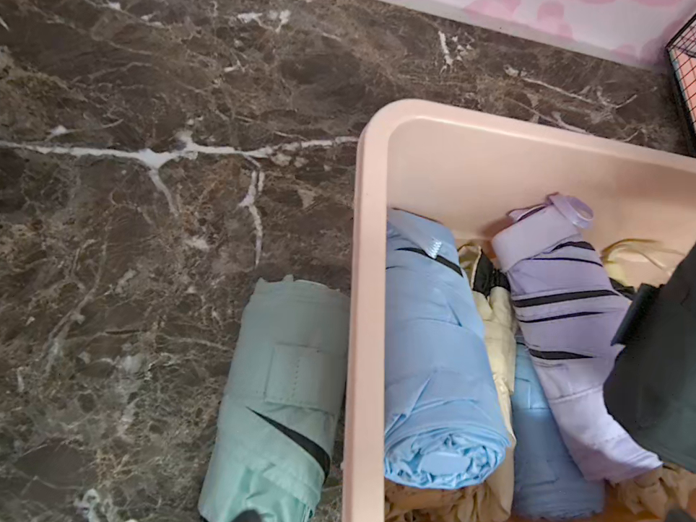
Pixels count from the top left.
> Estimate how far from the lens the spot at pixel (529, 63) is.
~18.9 inches.
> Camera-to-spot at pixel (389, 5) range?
~18.9 inches.
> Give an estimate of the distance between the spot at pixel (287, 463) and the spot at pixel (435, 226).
~5.8 inches.
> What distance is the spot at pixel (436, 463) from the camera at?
~7.9 inches.
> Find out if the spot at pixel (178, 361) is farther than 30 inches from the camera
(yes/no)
No.
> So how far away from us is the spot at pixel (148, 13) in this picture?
~16.9 inches.
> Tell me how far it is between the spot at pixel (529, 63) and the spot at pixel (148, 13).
~13.5 inches.
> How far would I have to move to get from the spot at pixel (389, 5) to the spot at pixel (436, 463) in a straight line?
~16.6 inches.
